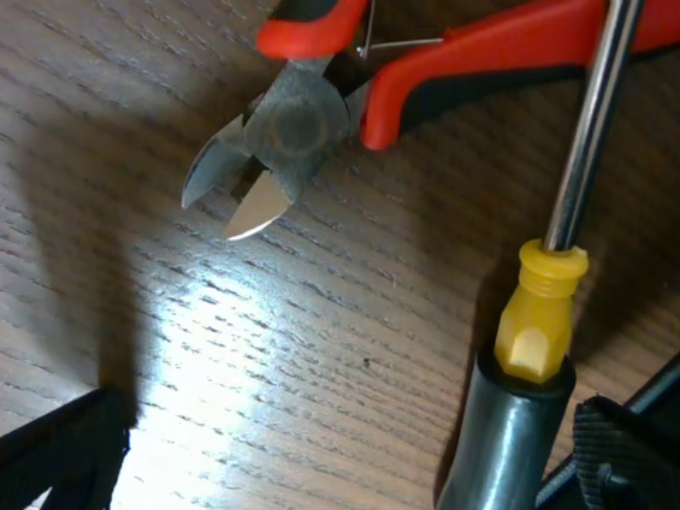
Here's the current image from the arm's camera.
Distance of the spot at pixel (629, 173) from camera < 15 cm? Yep.
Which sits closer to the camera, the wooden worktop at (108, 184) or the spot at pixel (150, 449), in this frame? The wooden worktop at (108, 184).
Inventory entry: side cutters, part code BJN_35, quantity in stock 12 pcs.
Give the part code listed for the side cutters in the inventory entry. The part code listed for the side cutters is BJN_35.
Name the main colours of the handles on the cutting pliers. The handles of the pliers are red and black.
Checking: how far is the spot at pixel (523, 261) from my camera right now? 7.6 cm.
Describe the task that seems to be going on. A gripper seems to be positioned to pick up or sort hand tools.
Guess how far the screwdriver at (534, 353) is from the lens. 8.0 cm.
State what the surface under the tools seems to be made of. The surface seems to be made of wood, or something with a wood-grain finish.
